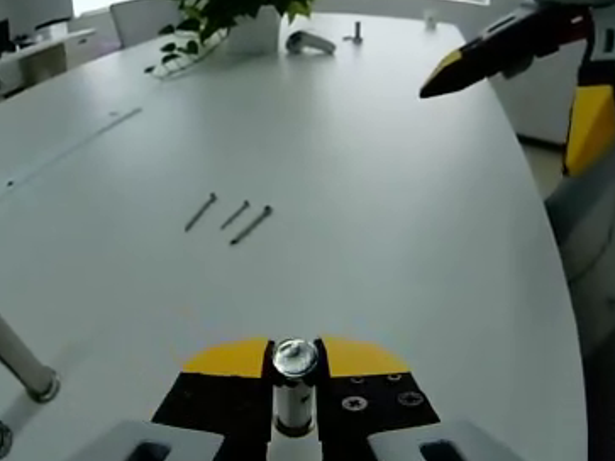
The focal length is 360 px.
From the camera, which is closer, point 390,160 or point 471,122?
point 390,160

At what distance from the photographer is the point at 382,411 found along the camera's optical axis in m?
0.075

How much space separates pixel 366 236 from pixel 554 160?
7.789 feet

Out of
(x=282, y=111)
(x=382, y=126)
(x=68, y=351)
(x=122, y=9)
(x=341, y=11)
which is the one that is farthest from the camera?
(x=341, y=11)

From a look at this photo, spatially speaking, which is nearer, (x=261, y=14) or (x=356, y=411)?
(x=356, y=411)

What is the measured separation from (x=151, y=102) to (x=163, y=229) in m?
0.367

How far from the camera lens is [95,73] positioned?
0.771 metres

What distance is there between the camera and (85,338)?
0.627 ft

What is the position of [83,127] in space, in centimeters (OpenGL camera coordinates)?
(-34.6, 14.9, -46.0)

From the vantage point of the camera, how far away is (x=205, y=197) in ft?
1.040

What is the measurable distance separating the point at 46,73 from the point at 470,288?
3.613 meters

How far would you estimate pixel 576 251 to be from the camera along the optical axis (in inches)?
10.77

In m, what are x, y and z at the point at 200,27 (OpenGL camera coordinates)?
(-0.232, 0.437, -0.668)

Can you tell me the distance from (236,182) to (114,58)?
951 mm

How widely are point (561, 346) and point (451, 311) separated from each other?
0.084 meters

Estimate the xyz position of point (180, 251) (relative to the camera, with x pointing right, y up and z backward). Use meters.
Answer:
(-0.096, -0.018, -0.260)

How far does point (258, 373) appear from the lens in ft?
0.304

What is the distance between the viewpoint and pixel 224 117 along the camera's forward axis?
0.469 meters

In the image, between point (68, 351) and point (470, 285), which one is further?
point (470, 285)

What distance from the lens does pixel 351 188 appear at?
32.8 cm

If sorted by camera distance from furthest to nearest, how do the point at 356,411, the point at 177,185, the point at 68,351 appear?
1. the point at 177,185
2. the point at 68,351
3. the point at 356,411

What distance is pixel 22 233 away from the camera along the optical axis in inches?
10.45

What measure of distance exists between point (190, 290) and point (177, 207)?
10.2 centimetres
